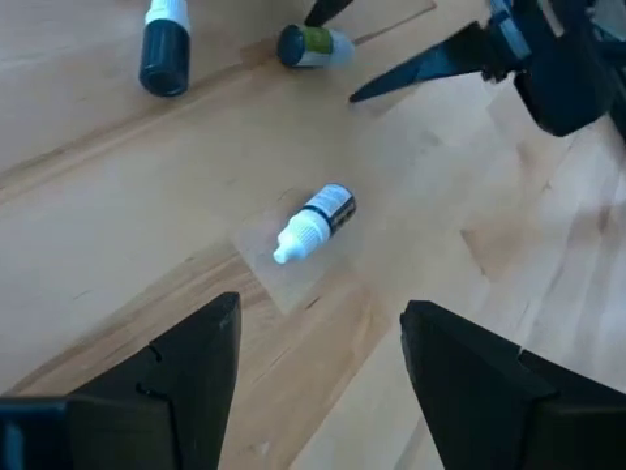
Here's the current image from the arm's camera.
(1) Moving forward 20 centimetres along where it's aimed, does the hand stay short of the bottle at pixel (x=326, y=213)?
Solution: no
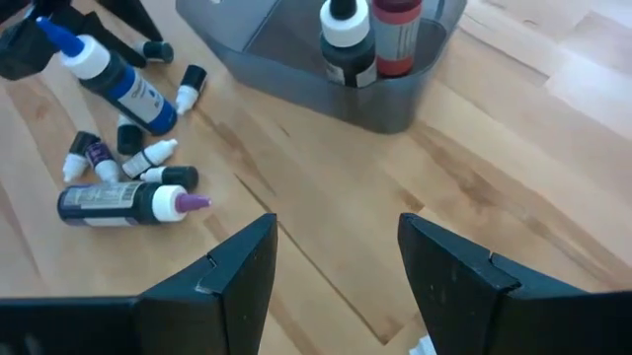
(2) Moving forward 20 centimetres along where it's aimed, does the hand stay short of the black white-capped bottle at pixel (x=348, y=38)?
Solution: no
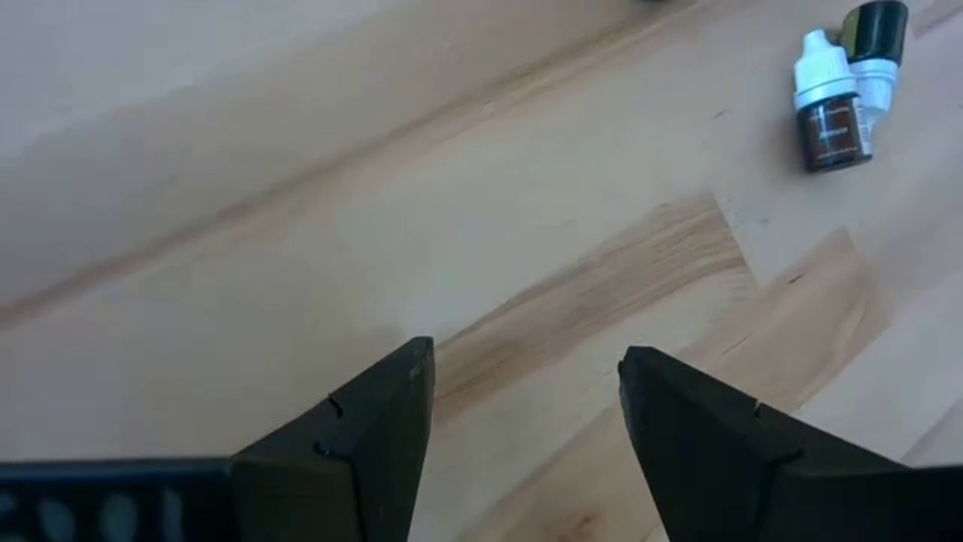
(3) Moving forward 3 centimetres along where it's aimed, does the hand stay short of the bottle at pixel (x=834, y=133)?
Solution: yes
